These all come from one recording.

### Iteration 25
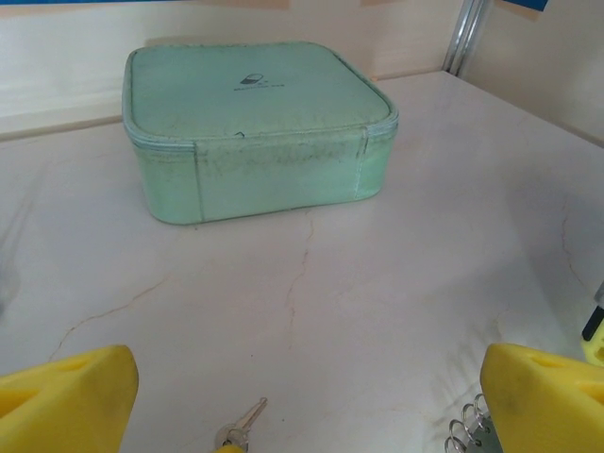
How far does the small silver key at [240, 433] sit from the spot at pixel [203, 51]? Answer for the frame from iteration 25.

The direct distance between the spot at pixel [203, 51] and the small silver key at [240, 433] works out to 0.40 m.


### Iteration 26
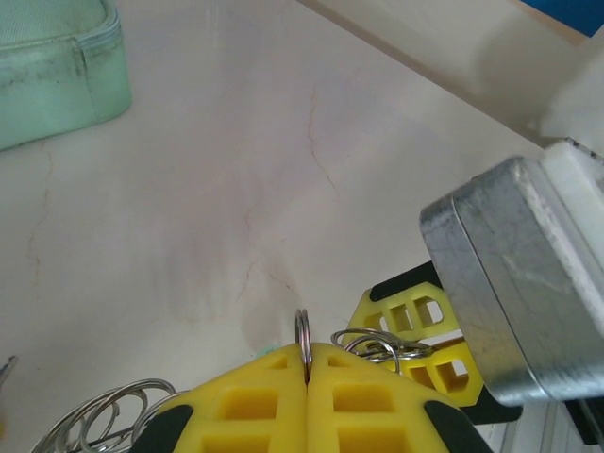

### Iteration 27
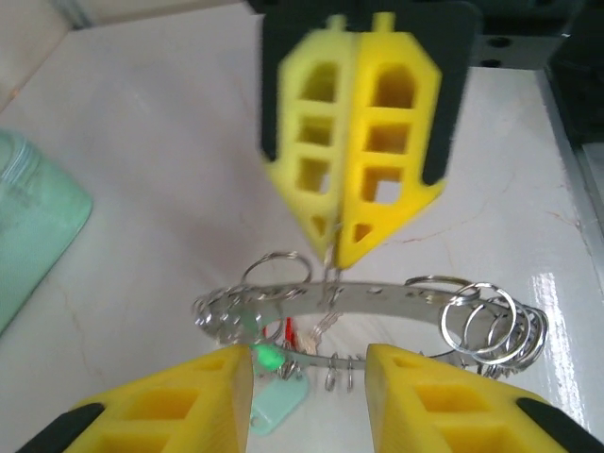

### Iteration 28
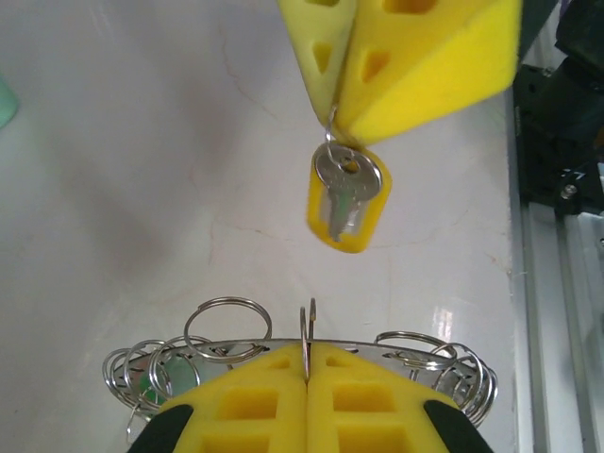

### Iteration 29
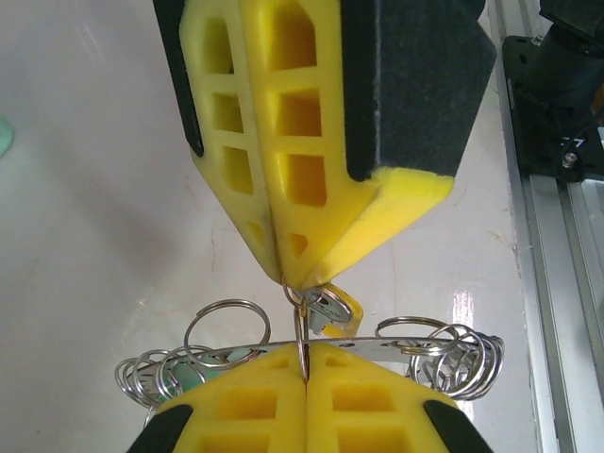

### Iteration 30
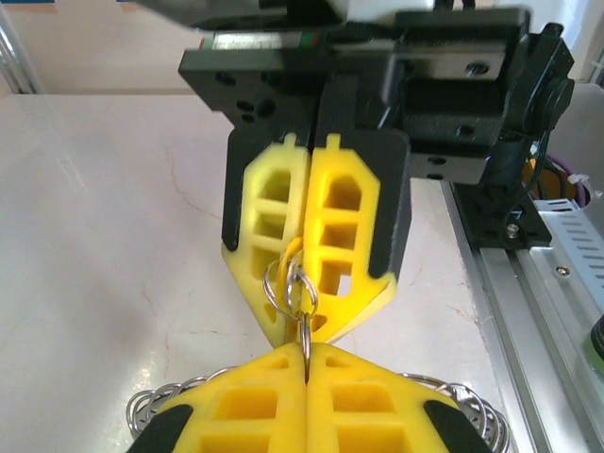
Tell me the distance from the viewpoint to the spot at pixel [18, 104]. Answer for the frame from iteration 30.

From the lens, the spot at pixel [18, 104] is about 0.62 m away.

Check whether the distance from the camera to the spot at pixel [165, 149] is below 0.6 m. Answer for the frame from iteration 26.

yes

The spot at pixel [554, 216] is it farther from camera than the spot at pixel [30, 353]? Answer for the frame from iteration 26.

no

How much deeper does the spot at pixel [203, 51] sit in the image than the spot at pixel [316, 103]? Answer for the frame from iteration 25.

From the viewpoint, the spot at pixel [203, 51] is farther than the spot at pixel [316, 103] by approximately 0.08 m.

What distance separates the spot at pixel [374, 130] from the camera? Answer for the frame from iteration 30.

Seen from the camera, the spot at pixel [374, 130] lies at a depth of 0.10 m.

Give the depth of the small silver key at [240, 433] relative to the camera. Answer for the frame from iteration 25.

The distance from the camera to the small silver key at [240, 433] is 0.22 m.

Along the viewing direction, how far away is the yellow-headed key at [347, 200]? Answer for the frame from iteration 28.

From the lens, the yellow-headed key at [347, 200] is about 0.09 m away.

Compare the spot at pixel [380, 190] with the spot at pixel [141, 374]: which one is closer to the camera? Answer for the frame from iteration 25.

Of the spot at pixel [380, 190] and the spot at pixel [141, 374], the camera is closer to the spot at pixel [141, 374].

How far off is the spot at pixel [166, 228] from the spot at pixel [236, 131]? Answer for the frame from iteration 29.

The real-world distance between the spot at pixel [236, 131] and the spot at pixel [166, 228] is approximately 0.23 m.

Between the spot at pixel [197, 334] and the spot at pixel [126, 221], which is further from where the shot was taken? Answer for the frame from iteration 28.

In terms of distance to the camera, between the spot at pixel [126, 221] and the spot at pixel [197, 334] the larger belongs to the spot at pixel [126, 221].

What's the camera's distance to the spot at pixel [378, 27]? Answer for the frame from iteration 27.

The estimated depth of the spot at pixel [378, 27] from the camera is 0.08 m.

